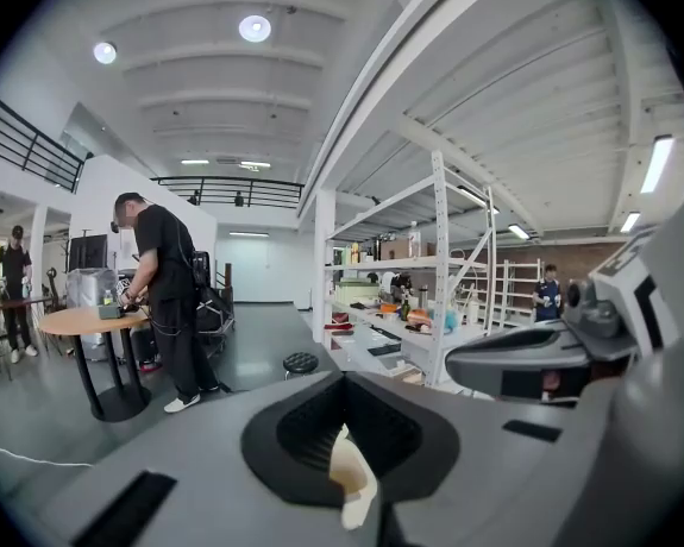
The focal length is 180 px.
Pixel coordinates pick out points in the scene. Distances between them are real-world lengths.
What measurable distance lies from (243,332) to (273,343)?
746 mm

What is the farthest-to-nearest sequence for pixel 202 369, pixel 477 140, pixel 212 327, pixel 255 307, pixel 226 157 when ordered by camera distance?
pixel 226 157 → pixel 255 307 → pixel 212 327 → pixel 477 140 → pixel 202 369

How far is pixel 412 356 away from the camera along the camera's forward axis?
4.161ft

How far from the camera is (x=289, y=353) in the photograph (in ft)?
6.94

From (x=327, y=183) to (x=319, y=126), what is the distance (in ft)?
10.41

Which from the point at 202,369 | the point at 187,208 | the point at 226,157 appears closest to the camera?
the point at 202,369

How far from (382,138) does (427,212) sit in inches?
44.47

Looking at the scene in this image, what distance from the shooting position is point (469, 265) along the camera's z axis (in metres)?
0.85

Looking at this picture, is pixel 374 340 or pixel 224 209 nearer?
pixel 374 340

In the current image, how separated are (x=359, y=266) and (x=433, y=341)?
86.3 centimetres

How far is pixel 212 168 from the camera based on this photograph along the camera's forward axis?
5.50 metres

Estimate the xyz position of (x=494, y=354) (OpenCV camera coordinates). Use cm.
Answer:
(11.1, 5.8, 10.0)

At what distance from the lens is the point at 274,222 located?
4.30 metres

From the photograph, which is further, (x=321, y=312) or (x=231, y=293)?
(x=231, y=293)

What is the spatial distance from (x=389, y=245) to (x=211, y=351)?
6.857ft

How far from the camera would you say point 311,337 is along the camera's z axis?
2.77 meters

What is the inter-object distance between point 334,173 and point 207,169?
21.902 feet

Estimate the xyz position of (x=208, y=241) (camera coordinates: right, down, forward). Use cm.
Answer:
(-229.7, -56.5, 268.1)

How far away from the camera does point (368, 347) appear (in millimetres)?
1705

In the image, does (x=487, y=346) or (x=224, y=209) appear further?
(x=224, y=209)

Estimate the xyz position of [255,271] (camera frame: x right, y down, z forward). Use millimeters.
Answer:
(-2620, -67, 5123)

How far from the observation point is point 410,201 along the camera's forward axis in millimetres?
1109

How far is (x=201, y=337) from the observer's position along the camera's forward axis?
2.00 metres
